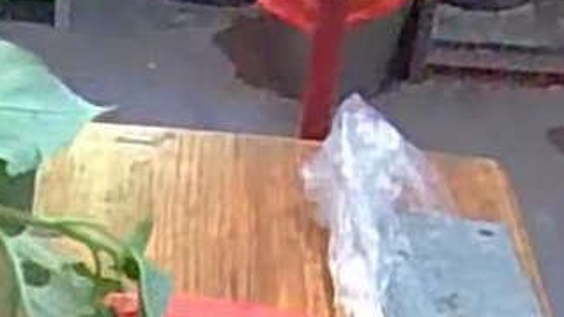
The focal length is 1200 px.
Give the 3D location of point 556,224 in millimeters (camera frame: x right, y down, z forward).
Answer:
(415, 99, 1817)

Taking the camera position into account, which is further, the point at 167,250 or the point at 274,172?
the point at 274,172

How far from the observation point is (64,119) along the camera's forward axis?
41.7cm

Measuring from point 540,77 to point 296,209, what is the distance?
4.572 feet

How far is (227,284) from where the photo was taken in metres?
0.713

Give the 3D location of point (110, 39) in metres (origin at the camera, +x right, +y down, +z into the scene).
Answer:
(-0.298, -0.206, 2.078)

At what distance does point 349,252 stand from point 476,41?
4.677 ft

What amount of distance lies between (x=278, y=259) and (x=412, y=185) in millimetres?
111

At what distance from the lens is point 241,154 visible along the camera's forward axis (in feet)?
2.735

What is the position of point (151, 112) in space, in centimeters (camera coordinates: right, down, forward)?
(-21.4, -7.5, 196.4)

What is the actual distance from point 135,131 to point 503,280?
0.900 ft

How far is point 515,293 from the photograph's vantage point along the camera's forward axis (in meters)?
0.724

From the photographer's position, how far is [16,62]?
1.368 ft

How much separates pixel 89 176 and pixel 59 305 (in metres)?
0.406

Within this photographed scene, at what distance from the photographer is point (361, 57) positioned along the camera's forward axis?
1.917m

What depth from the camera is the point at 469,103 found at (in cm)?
200.8

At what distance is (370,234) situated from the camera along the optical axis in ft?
2.352

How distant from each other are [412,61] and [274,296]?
4.443 feet

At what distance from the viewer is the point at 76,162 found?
797 millimetres
